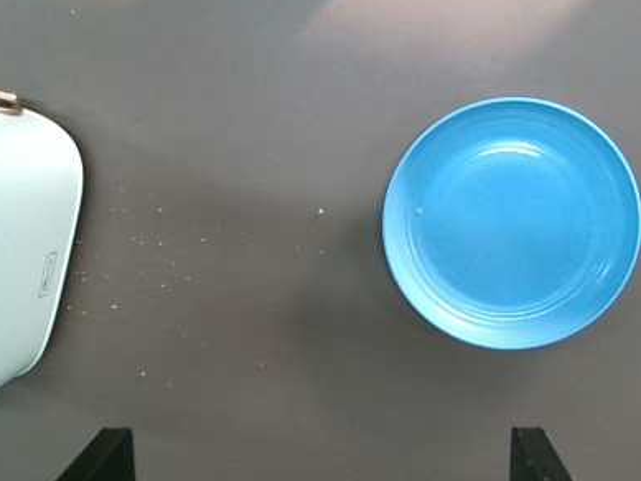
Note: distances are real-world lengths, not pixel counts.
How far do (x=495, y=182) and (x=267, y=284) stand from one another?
8.12 inches

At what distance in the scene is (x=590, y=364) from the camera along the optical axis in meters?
0.525

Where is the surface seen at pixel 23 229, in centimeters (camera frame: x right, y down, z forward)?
(-21.0, -0.8, 46.7)

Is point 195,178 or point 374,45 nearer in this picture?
point 374,45

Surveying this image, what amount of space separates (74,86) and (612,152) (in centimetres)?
43.3

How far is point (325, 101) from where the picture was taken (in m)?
0.510

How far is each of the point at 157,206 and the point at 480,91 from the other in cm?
28.2

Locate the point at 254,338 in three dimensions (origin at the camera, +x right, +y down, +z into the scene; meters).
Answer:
(-0.055, 0.083, 0.558)

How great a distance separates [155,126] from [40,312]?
0.176m

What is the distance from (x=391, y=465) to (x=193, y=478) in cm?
17.7

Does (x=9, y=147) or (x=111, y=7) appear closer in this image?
(x=9, y=147)

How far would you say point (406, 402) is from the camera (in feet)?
1.811

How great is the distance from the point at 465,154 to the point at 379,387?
0.695ft

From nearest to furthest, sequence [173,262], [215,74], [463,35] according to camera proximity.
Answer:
[463,35], [215,74], [173,262]

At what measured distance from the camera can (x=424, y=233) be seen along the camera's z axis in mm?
513

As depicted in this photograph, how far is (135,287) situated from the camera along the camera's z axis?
1.844 feet

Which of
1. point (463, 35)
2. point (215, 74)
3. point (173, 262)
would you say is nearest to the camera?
point (463, 35)

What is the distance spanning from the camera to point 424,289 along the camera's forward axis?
0.515 m

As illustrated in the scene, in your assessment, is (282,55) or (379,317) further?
(379,317)

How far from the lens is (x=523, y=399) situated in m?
0.538

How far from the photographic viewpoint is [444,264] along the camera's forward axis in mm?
516

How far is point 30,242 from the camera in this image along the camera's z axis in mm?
483

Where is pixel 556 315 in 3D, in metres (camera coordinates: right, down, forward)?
(0.189, 0.060, 0.502)
